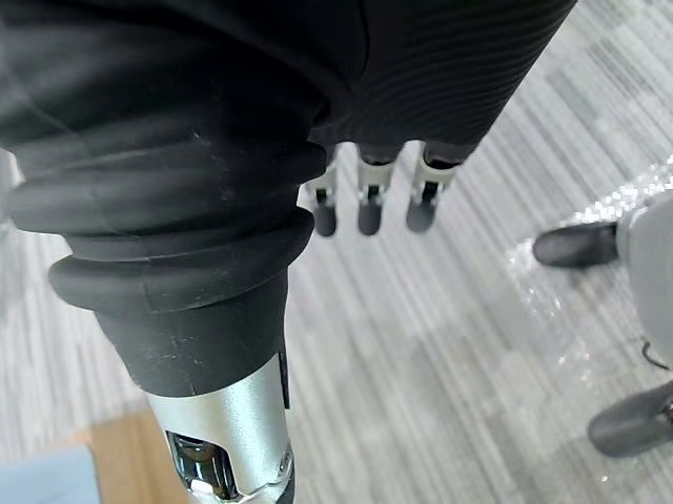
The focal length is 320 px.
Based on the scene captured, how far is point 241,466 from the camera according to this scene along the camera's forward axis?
0.281 feet

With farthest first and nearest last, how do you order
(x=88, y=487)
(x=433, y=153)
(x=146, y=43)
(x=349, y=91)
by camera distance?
(x=88, y=487), (x=433, y=153), (x=349, y=91), (x=146, y=43)

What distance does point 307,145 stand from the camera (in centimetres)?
6.5

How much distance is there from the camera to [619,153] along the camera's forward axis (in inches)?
19.93

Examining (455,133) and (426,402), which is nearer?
(455,133)

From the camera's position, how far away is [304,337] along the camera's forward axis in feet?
2.329

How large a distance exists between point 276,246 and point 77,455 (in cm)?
101.9

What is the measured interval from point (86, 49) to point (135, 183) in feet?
0.058

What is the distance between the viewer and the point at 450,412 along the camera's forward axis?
57.8 centimetres

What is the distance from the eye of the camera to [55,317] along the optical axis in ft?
3.097

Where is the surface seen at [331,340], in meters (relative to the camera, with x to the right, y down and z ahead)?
(0.008, 0.164, 0.681)

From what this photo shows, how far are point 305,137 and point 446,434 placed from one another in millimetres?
652

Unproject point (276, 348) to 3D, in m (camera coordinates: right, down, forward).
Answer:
(-0.014, 0.023, 0.085)

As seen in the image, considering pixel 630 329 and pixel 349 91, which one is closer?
pixel 349 91

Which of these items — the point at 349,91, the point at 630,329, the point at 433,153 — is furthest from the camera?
the point at 630,329

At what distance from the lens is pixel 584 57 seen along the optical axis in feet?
1.751

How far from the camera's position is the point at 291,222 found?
0.240ft

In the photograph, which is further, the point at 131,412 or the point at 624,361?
the point at 131,412

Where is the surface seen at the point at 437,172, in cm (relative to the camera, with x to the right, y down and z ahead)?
(4.9, -4.1, 14.1)

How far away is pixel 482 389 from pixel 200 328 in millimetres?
612

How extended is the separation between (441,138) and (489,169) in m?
0.576

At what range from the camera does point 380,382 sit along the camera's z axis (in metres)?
0.633

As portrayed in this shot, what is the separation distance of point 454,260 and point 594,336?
0.788 ft
